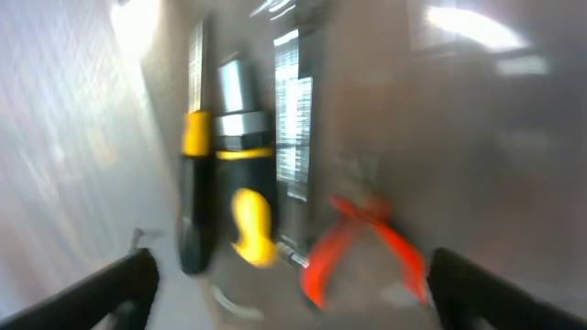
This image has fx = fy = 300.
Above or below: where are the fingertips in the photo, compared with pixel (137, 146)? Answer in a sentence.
The fingertips appear below pixel (137, 146) in the photo.
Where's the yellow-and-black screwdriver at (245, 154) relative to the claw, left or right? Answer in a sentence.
To bring the tool in line with the yellow-and-black screwdriver at (245, 154), nudge it left.
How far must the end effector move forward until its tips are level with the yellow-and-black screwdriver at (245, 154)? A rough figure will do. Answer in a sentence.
In the gripper's forward direction, the gap from the tips to the yellow-and-black screwdriver at (245, 154) measures 0.08 meters.
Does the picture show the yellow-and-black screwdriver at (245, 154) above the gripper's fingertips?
Yes.
